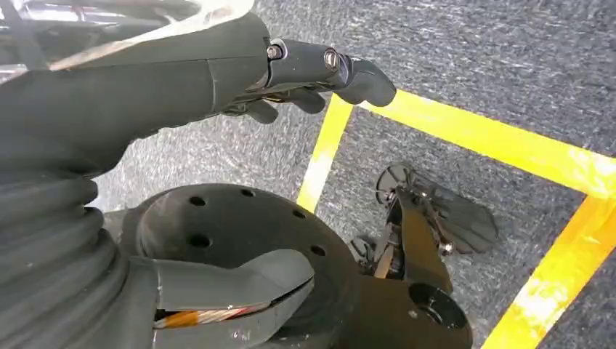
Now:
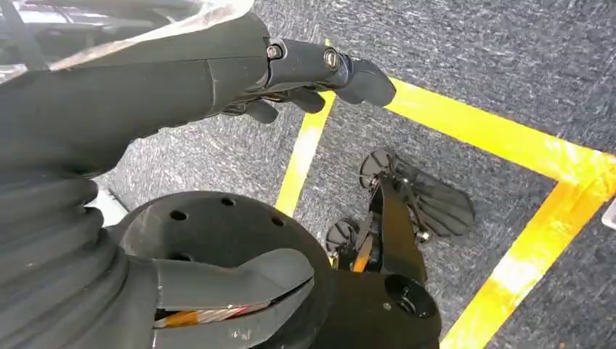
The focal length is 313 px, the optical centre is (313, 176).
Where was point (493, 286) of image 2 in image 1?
[521, 308]
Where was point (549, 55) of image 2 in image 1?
[570, 65]
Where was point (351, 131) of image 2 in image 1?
[367, 147]
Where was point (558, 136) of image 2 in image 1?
[585, 147]
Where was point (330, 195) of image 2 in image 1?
[346, 211]
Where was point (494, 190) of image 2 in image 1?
[517, 204]
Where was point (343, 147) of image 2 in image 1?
[359, 163]
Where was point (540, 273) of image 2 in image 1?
[573, 294]
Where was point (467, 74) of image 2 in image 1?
[485, 87]
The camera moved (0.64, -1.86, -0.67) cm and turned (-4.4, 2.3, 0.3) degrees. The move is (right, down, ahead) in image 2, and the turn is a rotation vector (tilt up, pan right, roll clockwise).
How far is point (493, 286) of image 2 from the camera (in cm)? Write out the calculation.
Same point in image 1: (521, 308)
Lens distortion: small
With the camera's turn undone = (521, 308) rotated by (4.4, -2.3, -0.3) degrees = (498, 277)
Shift in y = 277 - 286 = -9 px, too small to triangulate
Depth: about 57.1 cm
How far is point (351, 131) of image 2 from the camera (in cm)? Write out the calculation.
Same point in image 1: (367, 147)
Lens distortion: small
With the camera's turn undone = (367, 147) rotated by (4.4, -2.3, -0.3) degrees = (354, 123)
Shift in y = 123 - 131 = -8 px, too small to triangulate
Depth: about 68.5 cm
